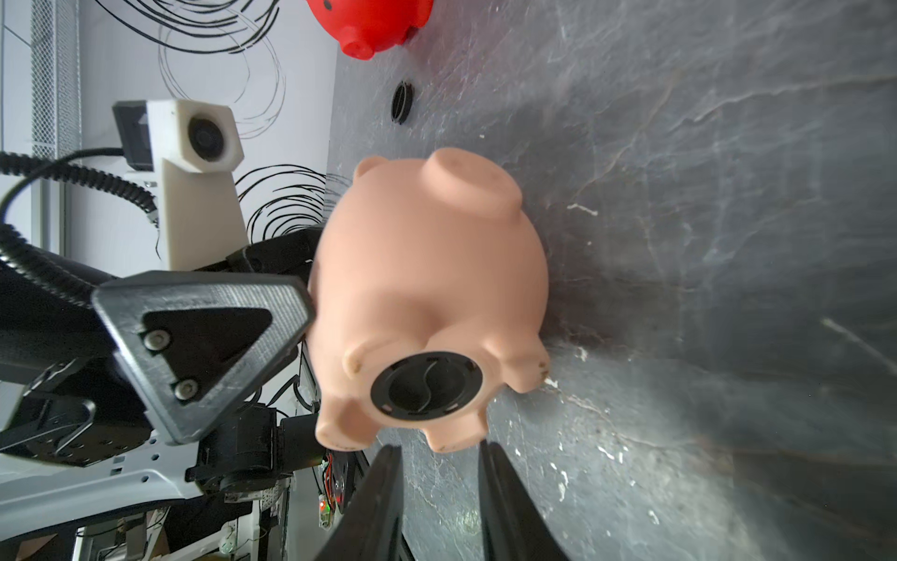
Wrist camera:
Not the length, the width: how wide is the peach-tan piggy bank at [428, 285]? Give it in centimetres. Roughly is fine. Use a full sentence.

The estimated width of the peach-tan piggy bank at [428, 285] is 9 centimetres.

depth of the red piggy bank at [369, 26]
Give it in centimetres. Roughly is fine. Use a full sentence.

The red piggy bank at [369, 26] lies at roughly 26 centimetres from the camera.

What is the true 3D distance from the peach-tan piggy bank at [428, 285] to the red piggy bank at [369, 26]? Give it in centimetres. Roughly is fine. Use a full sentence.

A straight line from the peach-tan piggy bank at [428, 285] to the red piggy bank at [369, 26] would be 26 centimetres long.

